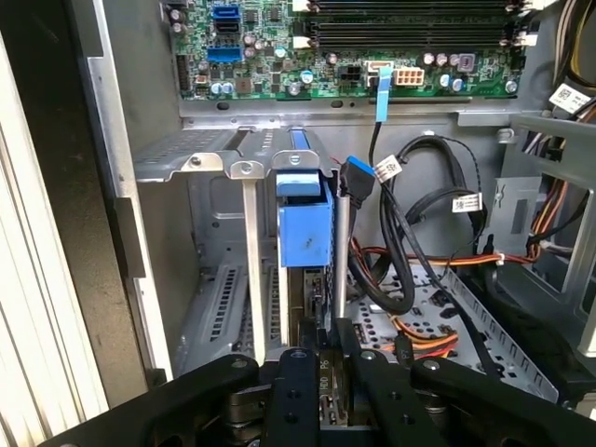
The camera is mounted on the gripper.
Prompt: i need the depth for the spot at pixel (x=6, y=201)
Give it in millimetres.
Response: roughly 305 millimetres

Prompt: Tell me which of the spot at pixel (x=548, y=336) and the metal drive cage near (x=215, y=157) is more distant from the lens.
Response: the spot at pixel (x=548, y=336)

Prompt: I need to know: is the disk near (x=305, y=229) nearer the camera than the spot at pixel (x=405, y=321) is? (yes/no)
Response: yes

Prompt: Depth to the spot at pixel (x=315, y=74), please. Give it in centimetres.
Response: roughly 26.1 centimetres

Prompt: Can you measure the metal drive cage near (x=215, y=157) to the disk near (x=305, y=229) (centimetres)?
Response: roughly 4.5 centimetres

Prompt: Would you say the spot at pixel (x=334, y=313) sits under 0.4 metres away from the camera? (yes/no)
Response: yes

